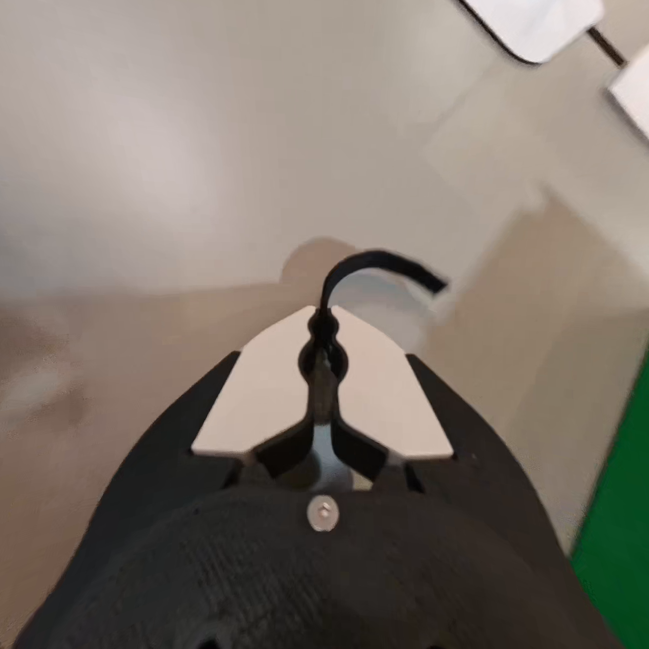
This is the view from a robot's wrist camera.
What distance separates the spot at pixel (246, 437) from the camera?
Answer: 2.7 inches
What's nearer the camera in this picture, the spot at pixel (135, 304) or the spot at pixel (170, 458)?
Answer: the spot at pixel (170, 458)
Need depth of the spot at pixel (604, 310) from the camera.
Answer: 7.9 inches
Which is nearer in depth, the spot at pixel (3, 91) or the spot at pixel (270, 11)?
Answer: the spot at pixel (3, 91)
